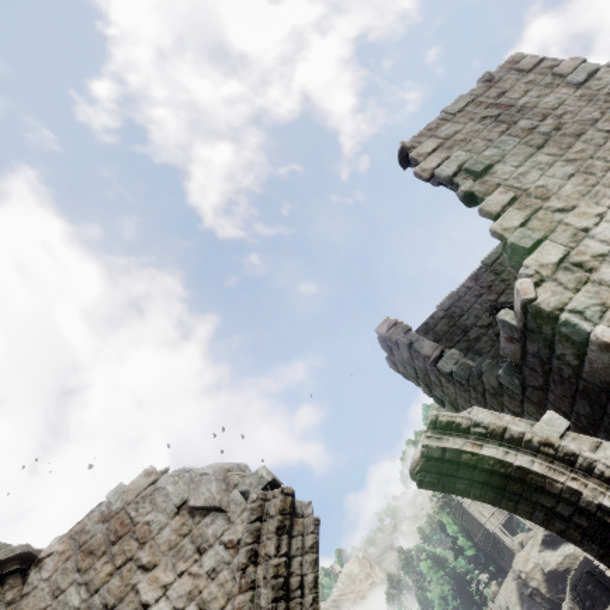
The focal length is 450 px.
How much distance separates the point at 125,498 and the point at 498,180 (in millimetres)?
7106

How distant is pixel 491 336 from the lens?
11590 millimetres

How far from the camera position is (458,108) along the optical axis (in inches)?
346

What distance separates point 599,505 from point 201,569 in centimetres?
405

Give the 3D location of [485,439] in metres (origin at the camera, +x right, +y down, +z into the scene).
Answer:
(1.94, 1.41, 4.68)

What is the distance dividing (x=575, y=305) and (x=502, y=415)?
175 centimetres

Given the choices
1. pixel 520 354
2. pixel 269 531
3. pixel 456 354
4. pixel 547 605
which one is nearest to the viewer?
pixel 269 531

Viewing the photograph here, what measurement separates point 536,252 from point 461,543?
5137cm

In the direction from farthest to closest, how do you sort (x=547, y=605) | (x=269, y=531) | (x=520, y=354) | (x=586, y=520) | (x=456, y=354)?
1. (x=547, y=605)
2. (x=456, y=354)
3. (x=520, y=354)
4. (x=269, y=531)
5. (x=586, y=520)

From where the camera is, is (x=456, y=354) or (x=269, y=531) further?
(x=456, y=354)

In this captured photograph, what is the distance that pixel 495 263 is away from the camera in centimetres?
1297

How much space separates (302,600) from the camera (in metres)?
4.77

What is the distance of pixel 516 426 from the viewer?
4.53 metres

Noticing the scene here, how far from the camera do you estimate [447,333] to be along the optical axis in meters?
12.1

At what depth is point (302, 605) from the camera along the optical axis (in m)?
4.75

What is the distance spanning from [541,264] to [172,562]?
573 cm

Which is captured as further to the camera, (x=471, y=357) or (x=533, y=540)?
(x=533, y=540)

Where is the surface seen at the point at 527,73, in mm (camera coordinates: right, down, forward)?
(4785, -4963, 8831)

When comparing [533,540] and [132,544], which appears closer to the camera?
[132,544]

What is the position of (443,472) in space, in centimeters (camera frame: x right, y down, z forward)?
(155, 183, 492)

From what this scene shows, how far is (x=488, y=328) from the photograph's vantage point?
38.6 feet

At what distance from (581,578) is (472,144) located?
25.8 m

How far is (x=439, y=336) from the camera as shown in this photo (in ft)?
39.9
